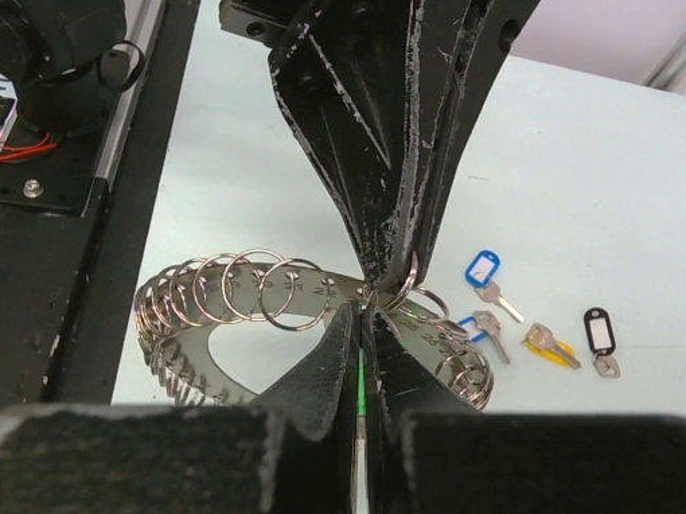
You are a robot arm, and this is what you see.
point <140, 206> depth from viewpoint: 0.450 m
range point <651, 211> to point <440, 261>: 0.301 m
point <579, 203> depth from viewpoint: 0.575 m
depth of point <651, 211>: 0.599 m
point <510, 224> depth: 0.532 m
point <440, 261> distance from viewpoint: 0.483 m
